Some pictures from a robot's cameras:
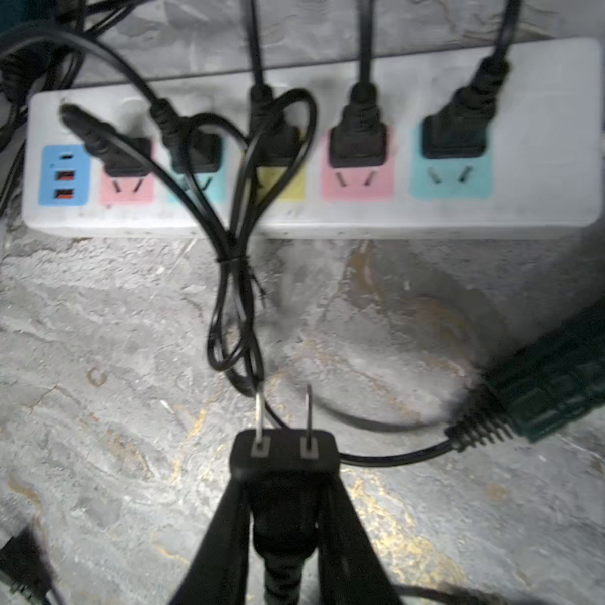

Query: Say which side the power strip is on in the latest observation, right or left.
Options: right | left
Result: right
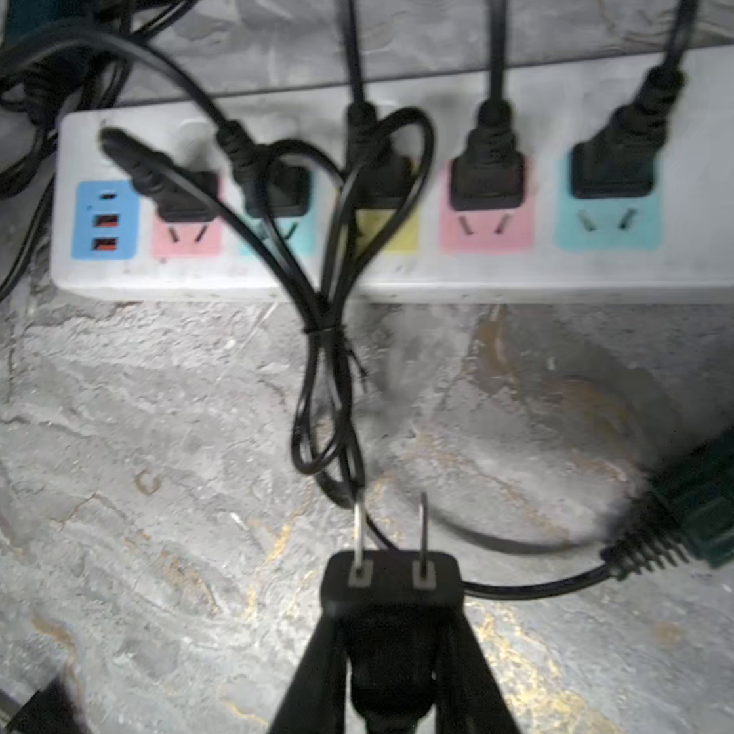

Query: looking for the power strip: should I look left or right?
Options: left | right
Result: right
